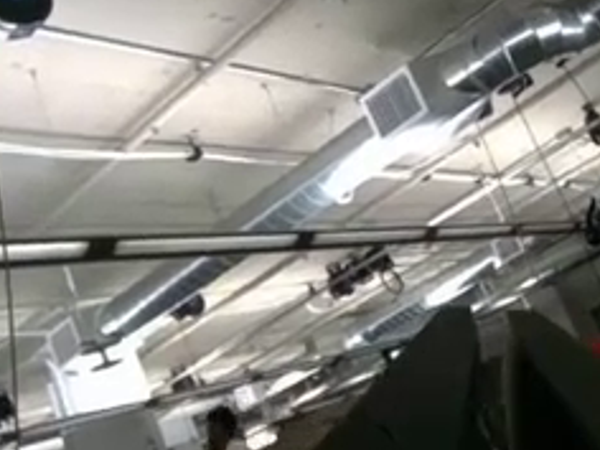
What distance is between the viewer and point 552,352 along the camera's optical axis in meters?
0.088

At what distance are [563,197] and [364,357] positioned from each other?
1542mm

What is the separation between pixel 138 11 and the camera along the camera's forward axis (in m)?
2.847

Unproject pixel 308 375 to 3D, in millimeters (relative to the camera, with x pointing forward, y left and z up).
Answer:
(4906, -68, -877)

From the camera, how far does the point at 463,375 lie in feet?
0.271

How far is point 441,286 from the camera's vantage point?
16.119 feet

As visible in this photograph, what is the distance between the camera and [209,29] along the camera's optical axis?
305.3 cm

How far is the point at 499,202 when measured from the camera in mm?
4886

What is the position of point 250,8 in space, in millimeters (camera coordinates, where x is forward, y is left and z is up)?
(3029, 172, 788)

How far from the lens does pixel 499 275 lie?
4.835m

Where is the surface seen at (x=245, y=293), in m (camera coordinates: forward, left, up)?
(4.952, 0.302, -0.400)

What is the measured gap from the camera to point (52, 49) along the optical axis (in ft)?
9.378

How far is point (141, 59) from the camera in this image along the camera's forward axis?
120.61 inches
